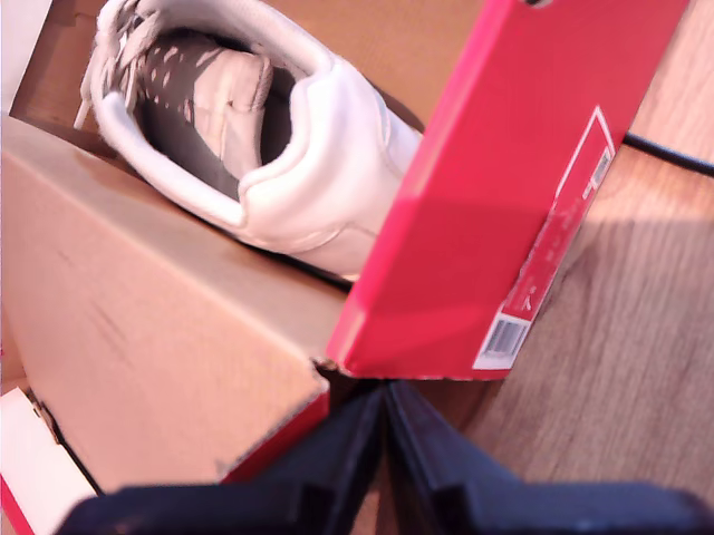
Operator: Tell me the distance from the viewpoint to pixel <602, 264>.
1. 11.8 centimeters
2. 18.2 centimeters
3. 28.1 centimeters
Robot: 2. 18.2 centimeters
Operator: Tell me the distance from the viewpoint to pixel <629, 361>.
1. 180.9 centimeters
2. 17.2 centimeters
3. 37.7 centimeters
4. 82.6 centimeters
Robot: 2. 17.2 centimeters
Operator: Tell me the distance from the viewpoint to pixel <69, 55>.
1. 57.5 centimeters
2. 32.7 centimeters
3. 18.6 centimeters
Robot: 2. 32.7 centimeters
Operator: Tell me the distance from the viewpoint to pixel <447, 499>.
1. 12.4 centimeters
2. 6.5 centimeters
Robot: 2. 6.5 centimeters
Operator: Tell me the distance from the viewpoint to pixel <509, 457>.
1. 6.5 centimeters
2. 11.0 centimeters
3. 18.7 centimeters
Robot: 3. 18.7 centimeters
